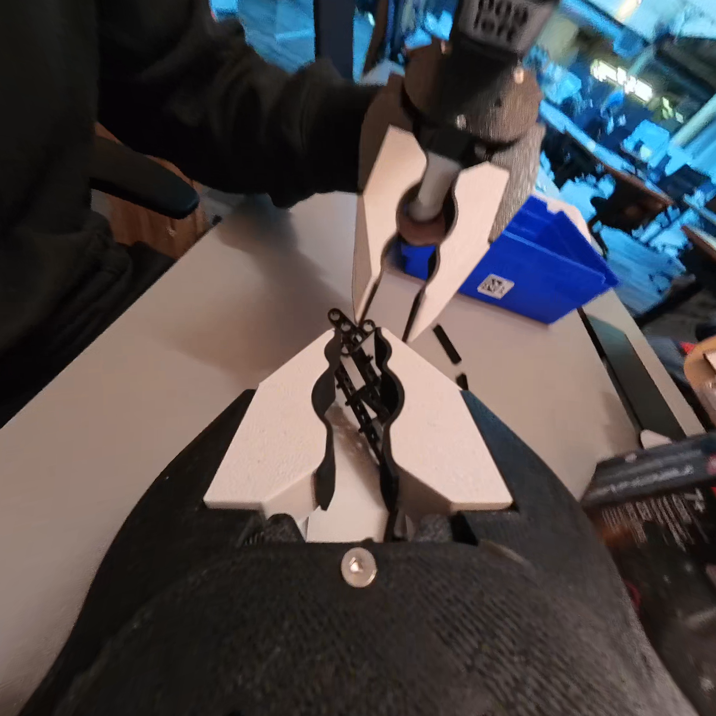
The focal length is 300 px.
Give me the range from the camera to the spot at pixel [555, 397]. A rough figure will do.
Answer:
38 cm
Give me the range from the camera to the spot at pixel [634, 549]. A rough figure will do.
Answer:
23 cm
Give me the range from the camera to the spot at pixel [584, 2]. A rough figure will do.
Answer:
426 cm
Give me the range from the camera to the spot at pixel [569, 88]. A rough figure will do.
Answer:
443 cm
Give me the range from the camera to the spot at pixel [124, 433]. A rough figure will do.
Answer:
19 cm
Give me the range from the camera to the spot at pixel [354, 288]. A rough figure will do.
Answer:
16 cm
